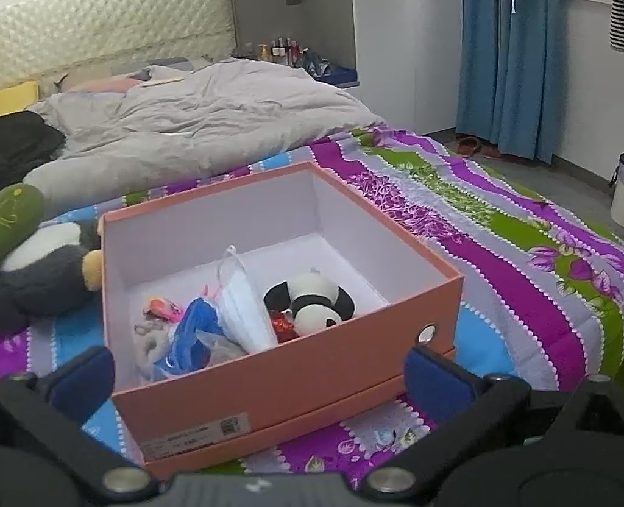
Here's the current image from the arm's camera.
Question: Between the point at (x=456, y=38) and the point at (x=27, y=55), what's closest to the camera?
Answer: the point at (x=27, y=55)

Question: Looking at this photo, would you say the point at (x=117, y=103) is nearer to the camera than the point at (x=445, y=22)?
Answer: yes

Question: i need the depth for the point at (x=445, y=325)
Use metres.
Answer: 0.41 m

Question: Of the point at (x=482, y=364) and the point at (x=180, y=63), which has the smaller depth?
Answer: the point at (x=482, y=364)

